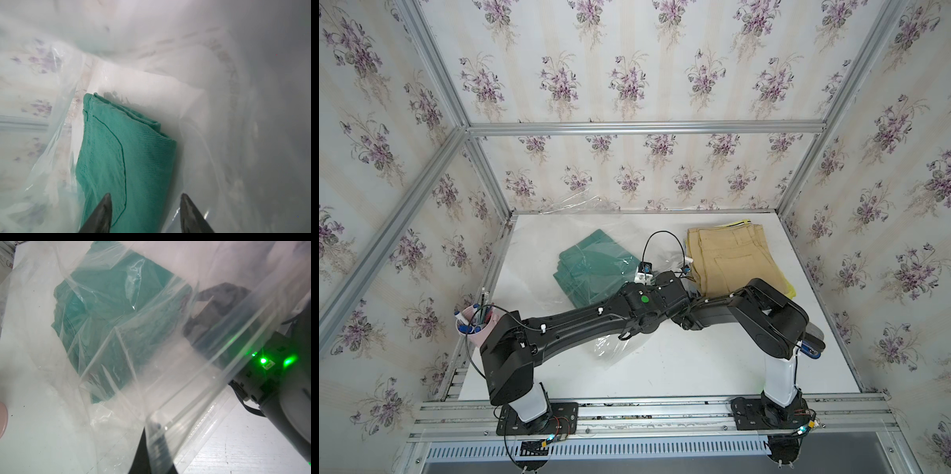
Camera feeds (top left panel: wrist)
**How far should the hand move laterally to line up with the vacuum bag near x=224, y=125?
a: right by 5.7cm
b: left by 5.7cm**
a

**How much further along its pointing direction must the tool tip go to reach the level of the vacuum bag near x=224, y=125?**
2.7cm

